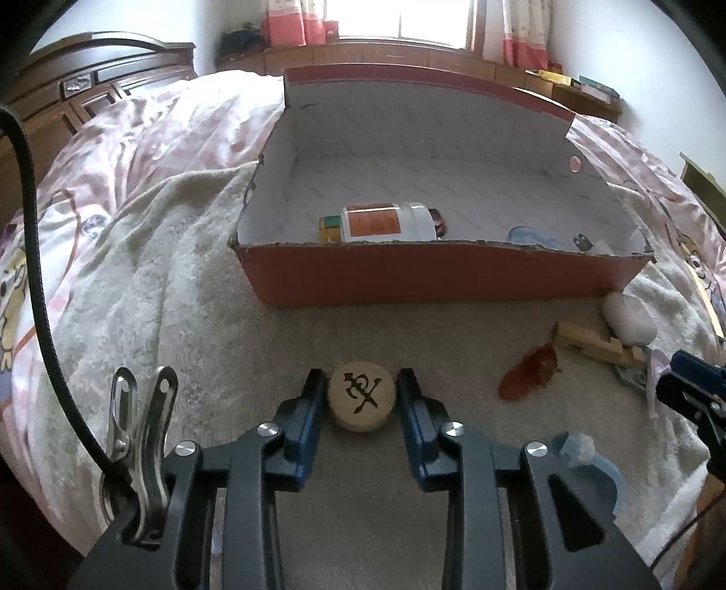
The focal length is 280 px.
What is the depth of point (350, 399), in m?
0.109
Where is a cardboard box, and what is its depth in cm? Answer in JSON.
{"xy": [482, 152], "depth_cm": 22.9}
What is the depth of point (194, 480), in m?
0.052
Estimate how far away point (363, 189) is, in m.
0.201
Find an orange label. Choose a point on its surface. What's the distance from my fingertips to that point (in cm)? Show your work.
Where the fingertips would meet: at (363, 377), depth: about 13.1 cm
Orange label: at (366, 220), depth: about 12.4 cm
Ahead = object depth - fingertip depth = 12.4 - 13.1 = -0.7 cm
Right of the fingertips: about 0.2 cm
Down from the fingertips: about -7.4 cm
Straight-line distance = sqrt(ahead^2 + right^2 + down^2) = sqrt((-0.7)^2 + 0.2^2 + (-7.4)^2) = 7.4 cm
